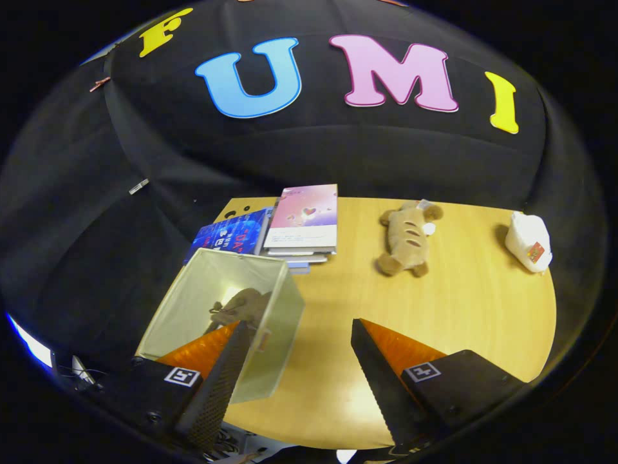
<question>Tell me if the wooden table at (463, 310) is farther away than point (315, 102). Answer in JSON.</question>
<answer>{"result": false}</answer>
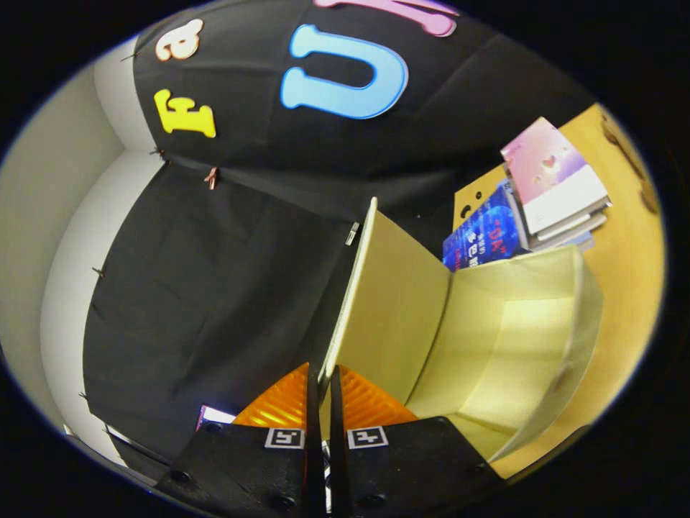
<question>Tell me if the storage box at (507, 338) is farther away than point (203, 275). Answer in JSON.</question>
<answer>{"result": false}</answer>
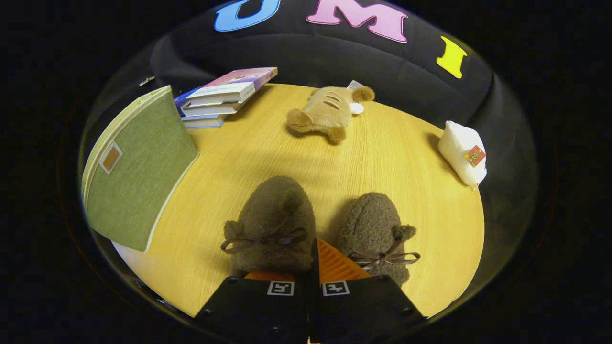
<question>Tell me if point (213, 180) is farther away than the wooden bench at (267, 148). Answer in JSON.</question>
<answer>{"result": false}</answer>
